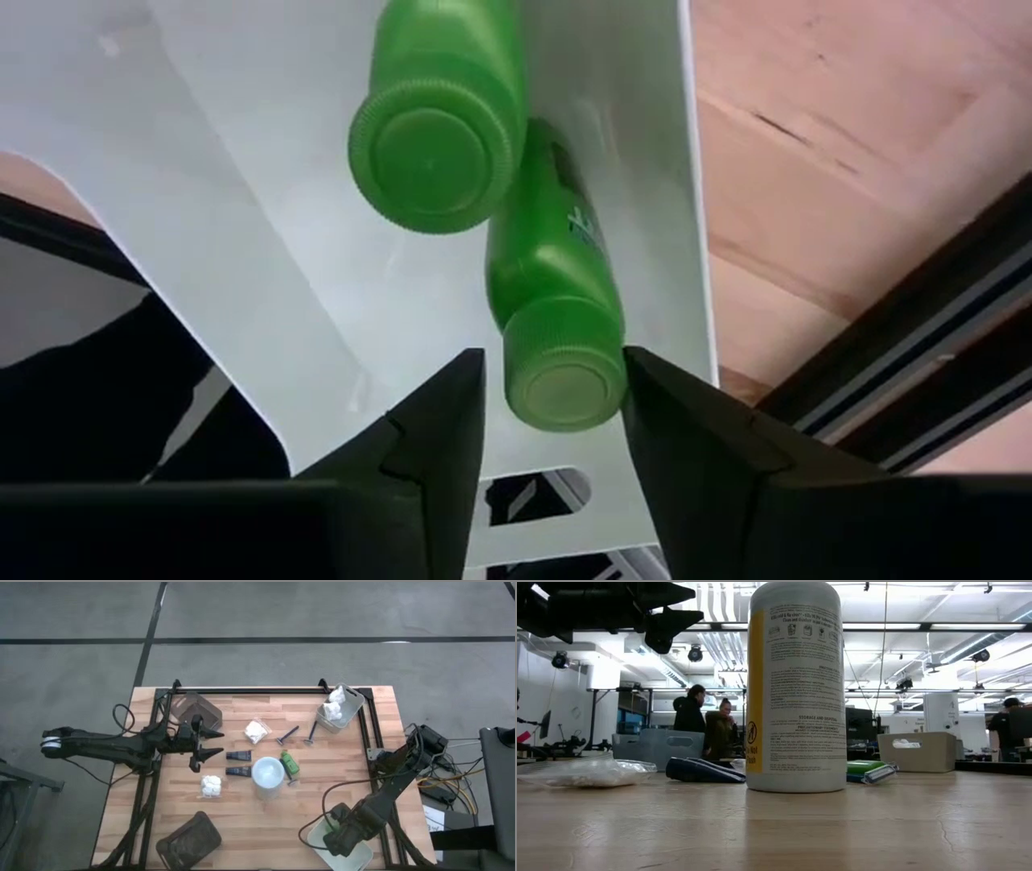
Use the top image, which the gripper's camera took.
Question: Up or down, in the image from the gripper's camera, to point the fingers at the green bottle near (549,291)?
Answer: Up.

